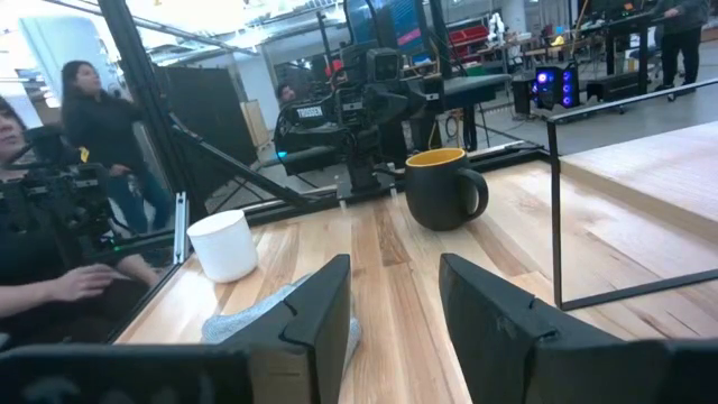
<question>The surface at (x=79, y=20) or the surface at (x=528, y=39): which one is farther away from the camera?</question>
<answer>surface at (x=528, y=39)</answer>
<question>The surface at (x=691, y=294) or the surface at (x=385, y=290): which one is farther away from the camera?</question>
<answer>surface at (x=385, y=290)</answer>
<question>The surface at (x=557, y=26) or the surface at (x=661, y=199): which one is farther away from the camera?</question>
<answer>surface at (x=557, y=26)</answer>
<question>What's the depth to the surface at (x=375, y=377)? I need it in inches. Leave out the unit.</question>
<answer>12.6</answer>
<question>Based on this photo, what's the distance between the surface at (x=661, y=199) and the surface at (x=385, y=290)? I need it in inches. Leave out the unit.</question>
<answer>11.3</answer>
